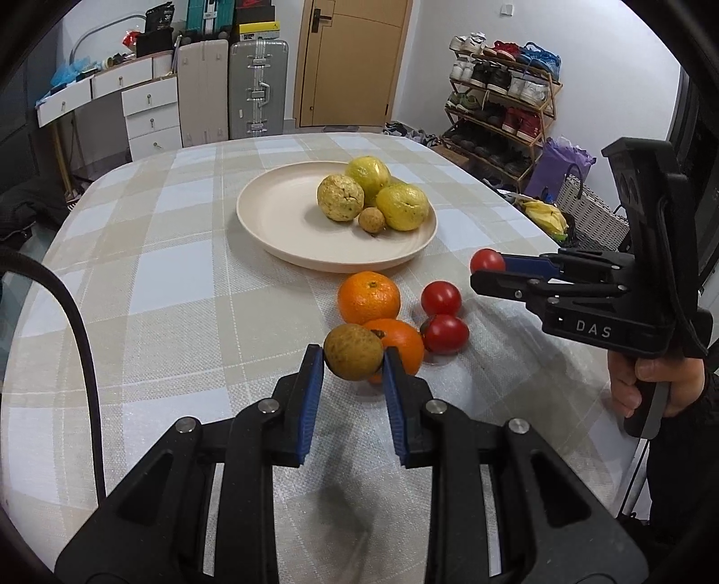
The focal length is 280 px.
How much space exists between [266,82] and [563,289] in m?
1.78

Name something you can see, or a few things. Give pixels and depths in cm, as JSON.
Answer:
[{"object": "shoe rack", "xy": [507, 101], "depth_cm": 122.2}, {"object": "cream plate", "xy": [279, 211], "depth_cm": 27.2}, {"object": "small brown longan", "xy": [353, 351], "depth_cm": 11.0}]

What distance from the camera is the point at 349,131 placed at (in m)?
2.19

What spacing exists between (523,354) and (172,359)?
0.26 m

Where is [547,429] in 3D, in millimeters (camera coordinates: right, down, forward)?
(140, 108, 140)

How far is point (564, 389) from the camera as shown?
0.538ft

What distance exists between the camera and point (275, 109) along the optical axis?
56.61 inches

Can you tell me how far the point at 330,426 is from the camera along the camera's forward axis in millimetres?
137

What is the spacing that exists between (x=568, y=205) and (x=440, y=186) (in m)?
0.84

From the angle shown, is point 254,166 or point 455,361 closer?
point 455,361

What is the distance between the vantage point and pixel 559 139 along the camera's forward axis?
1.02 m

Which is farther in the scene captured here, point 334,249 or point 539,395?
point 334,249

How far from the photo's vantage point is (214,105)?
126.1 centimetres

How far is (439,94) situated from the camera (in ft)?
6.04

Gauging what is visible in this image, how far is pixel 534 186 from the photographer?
1.18 m

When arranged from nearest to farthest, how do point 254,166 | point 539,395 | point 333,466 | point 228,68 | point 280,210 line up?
point 333,466 < point 539,395 < point 280,210 < point 254,166 < point 228,68

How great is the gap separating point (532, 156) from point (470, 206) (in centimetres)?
134.3

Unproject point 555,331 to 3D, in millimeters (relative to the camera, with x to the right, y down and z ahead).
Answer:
(106, 27, 114)
